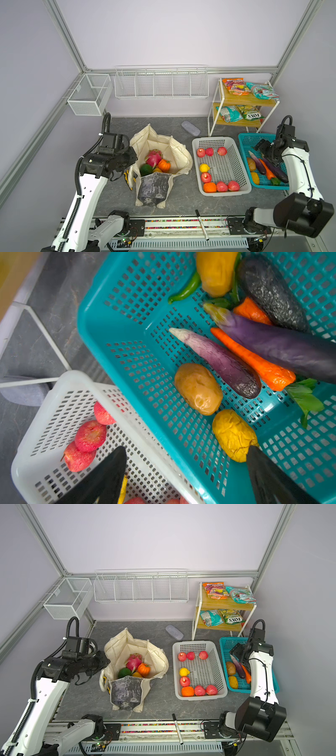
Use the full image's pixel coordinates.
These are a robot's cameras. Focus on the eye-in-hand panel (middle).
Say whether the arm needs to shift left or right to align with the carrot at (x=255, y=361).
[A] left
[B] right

B

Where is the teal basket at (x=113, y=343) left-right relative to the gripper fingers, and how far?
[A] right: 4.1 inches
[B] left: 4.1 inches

B

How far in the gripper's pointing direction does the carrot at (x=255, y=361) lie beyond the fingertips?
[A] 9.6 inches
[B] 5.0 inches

B

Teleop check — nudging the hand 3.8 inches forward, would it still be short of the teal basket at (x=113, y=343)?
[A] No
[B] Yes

B

